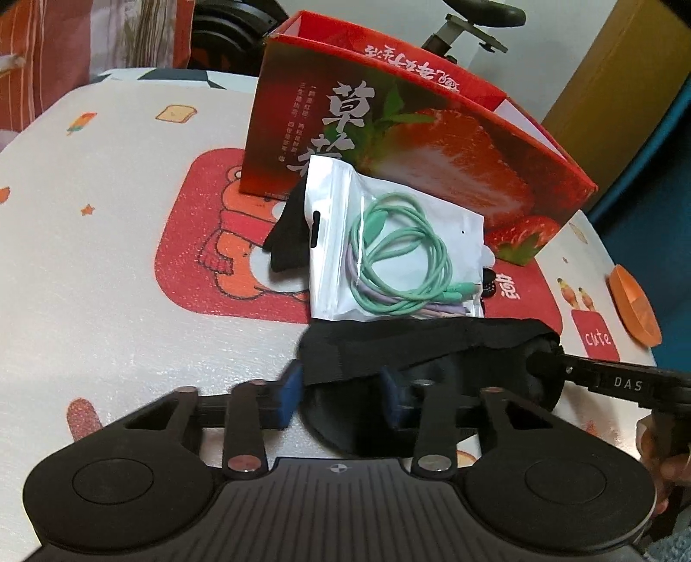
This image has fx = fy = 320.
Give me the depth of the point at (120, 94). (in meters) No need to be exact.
0.28
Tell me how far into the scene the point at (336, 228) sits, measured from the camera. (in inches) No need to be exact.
8
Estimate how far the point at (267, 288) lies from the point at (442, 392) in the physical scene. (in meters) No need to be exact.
0.13
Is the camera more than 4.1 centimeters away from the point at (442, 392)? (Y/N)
Y.
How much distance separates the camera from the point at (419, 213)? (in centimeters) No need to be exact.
23
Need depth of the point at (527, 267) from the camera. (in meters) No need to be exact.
0.32
